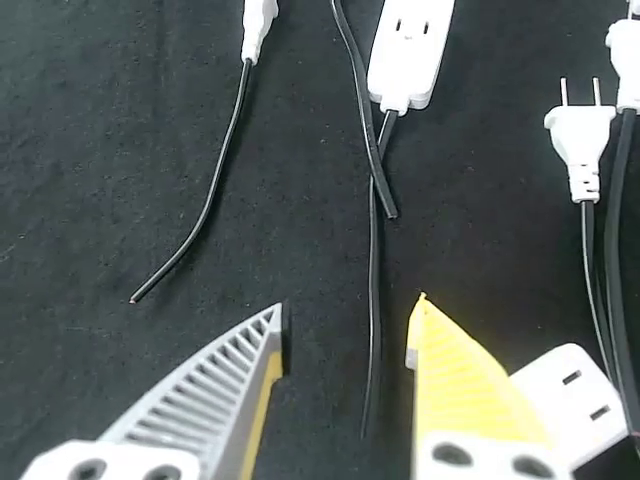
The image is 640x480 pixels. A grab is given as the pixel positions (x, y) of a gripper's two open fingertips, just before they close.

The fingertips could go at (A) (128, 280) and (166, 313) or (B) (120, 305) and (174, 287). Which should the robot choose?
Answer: A

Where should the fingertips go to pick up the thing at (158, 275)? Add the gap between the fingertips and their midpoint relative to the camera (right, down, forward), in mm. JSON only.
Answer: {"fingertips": [[131, 258], [198, 294]], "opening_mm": 36, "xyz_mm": [-62, 18, 195]}

